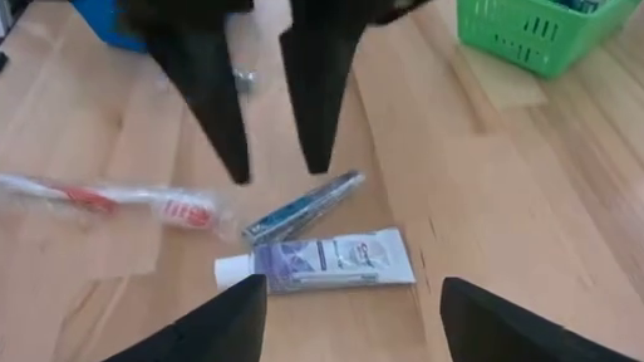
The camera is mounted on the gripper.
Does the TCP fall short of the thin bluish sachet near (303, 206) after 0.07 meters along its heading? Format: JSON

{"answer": true}

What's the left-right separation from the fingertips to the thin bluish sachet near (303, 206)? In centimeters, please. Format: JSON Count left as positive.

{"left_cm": 2.3}

